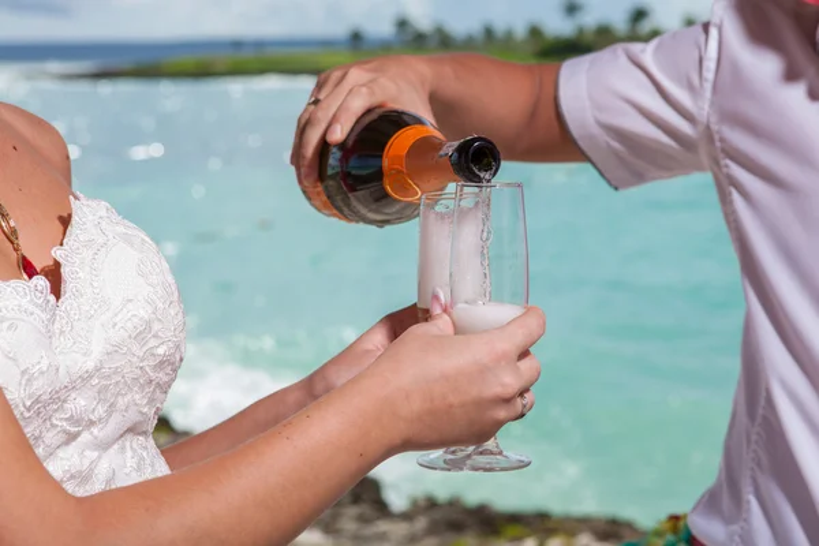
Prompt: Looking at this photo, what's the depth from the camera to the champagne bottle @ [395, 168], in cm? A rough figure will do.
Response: 125 cm

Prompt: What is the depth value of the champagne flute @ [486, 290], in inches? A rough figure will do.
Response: 44 in

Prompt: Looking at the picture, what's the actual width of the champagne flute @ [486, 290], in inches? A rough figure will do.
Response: 2 in

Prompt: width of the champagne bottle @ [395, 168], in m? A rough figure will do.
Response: 0.09 m

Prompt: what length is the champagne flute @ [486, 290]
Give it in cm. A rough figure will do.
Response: 19 cm

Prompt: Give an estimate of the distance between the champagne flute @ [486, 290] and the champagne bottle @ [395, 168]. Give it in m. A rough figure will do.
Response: 0.17 m

